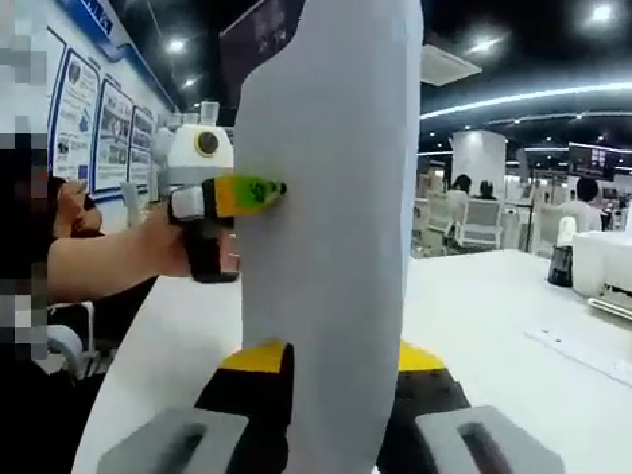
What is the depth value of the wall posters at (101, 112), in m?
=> About 1.89 metres from the camera.
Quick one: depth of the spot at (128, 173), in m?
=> I'd say 2.90 metres.
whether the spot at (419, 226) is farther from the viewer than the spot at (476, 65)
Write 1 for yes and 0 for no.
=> 1
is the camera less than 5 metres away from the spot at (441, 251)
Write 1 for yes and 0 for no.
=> 1
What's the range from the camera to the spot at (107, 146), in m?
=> The camera is 2.16 metres from the spot at (107, 146).
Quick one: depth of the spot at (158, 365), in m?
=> Maybe 0.27 metres.
